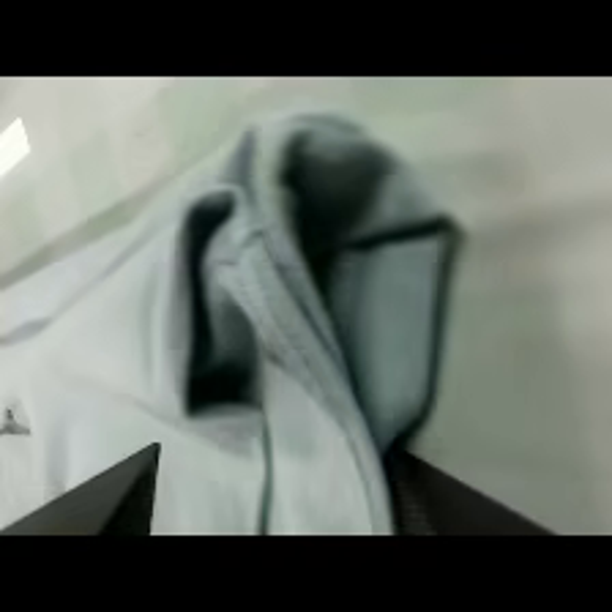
Question: Tell me the distance from the viewpoint to the spot at pixel x=498, y=187. Tell me briefly.
Answer: Its depth is about 12.7 centimetres.

Question: How far away does the spot at pixel x=449, y=121 sit from the point where this was shot? Tell me briefly.
Answer: The camera is 13.2 centimetres from the spot at pixel x=449, y=121.

Question: So how far away from us is the spot at pixel x=504, y=258 in this picture? Tell me briefly.
Answer: It's roughly 13.0 centimetres from the lens.

Question: Distance from camera to the spot at pixel x=504, y=430: does it exceed 7 centimetres? True or false?
Answer: True

Question: Between the spot at pixel x=512, y=288 and the spot at pixel x=463, y=490, how much farther out is the latter? Tell me briefly.
Answer: The spot at pixel x=463, y=490 is 2.3 centimetres farther back.

Question: Tell me the distance between the camera and the spot at pixel x=506, y=479. Tell me briefly.
Answer: Approximately 14.0 centimetres.

